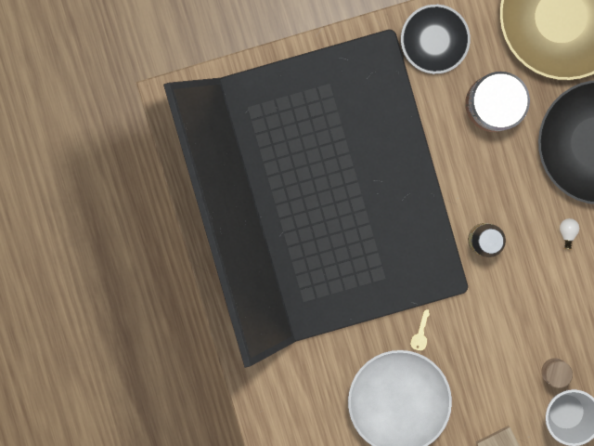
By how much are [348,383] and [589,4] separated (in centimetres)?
58.4

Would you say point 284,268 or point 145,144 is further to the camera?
point 145,144

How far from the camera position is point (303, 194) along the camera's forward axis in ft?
9.918

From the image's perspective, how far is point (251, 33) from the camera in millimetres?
3878

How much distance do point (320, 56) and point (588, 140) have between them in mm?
366

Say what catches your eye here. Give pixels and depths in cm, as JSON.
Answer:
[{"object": "cup", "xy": [571, 417], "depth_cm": 303.6}, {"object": "bowl", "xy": [435, 38], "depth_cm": 302.8}]

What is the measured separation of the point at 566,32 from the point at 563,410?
1.614 ft

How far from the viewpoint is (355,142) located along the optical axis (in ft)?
9.914

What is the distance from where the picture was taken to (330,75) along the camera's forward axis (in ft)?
9.910

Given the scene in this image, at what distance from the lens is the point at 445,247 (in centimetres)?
302.4

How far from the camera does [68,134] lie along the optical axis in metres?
3.881

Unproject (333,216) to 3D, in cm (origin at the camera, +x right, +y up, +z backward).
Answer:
(4.8, 0.8, -302.2)

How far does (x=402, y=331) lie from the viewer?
3.038 m

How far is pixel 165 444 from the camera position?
12.758 feet

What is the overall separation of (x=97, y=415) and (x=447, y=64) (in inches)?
45.14

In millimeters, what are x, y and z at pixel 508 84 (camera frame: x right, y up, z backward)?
(265, 174, -2923)

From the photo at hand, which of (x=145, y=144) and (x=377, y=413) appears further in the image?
(x=145, y=144)
